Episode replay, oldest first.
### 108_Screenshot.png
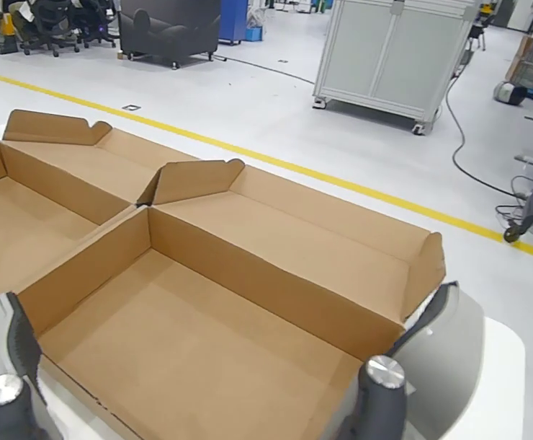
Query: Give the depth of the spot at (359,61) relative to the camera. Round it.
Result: 3.0 meters
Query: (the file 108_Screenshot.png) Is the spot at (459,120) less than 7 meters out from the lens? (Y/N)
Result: Y
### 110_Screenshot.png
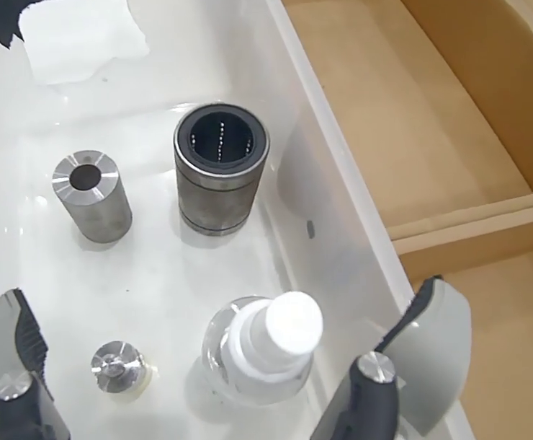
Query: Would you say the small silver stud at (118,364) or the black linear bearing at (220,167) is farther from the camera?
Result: the black linear bearing
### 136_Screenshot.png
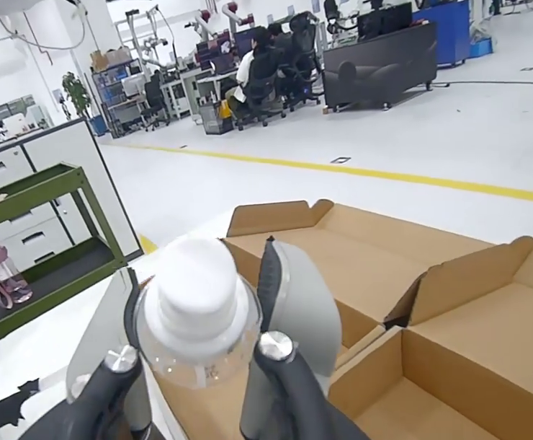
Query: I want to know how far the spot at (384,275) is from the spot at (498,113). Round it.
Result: 3.1 meters
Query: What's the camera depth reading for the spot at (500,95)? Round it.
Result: 3.4 meters
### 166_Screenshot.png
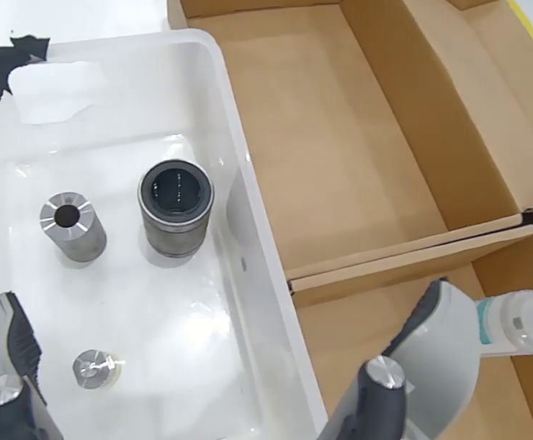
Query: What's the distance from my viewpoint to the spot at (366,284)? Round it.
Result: 0.3 meters
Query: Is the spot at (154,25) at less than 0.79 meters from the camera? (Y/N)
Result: Y
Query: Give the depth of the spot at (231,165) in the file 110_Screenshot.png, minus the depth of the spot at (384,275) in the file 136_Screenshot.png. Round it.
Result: -0.3 meters
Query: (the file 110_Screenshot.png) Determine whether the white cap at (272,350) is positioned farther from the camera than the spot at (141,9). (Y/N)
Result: N
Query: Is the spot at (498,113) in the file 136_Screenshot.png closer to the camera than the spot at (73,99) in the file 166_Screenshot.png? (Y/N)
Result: N
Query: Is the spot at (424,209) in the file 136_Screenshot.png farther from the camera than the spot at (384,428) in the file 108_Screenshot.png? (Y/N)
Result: Y
